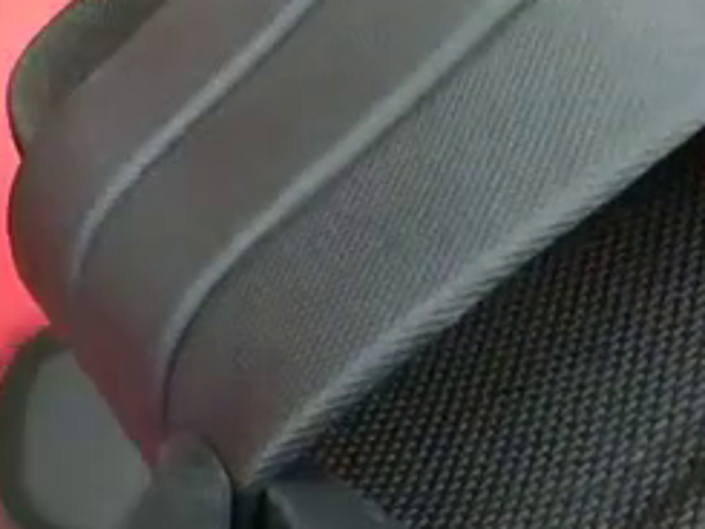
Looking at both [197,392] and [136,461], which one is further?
[136,461]

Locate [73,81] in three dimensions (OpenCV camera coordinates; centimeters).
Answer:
(-3.9, -2.6, 12.6)

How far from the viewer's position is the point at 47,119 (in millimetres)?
126

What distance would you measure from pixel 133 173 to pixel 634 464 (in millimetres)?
70

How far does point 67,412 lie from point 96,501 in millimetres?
30

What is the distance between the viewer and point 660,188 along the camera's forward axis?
0.13m

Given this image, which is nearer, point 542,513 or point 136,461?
point 542,513

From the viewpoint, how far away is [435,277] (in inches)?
3.91

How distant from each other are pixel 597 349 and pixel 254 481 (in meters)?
0.05

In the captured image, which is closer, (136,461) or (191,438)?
(191,438)

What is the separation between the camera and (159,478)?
0.294 ft

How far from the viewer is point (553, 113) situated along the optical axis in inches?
4.04

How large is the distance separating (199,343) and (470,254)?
0.03 m

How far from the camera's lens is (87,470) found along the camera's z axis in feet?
0.94

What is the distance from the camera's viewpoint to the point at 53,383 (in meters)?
0.29

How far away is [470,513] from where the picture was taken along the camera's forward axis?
115mm

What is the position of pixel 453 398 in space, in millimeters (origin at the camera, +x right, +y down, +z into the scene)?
(12, 17, 120)

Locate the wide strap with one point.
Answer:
(458, 56)
